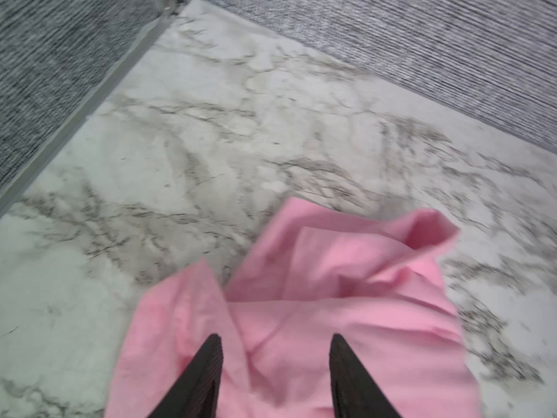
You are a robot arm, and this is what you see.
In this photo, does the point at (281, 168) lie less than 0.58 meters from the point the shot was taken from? Yes
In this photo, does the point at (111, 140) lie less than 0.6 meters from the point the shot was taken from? Yes
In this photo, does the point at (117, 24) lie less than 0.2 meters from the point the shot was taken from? No
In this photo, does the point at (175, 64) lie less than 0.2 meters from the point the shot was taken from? No
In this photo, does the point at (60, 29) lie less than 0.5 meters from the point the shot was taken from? Yes
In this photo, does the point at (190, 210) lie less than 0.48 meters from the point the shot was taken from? Yes
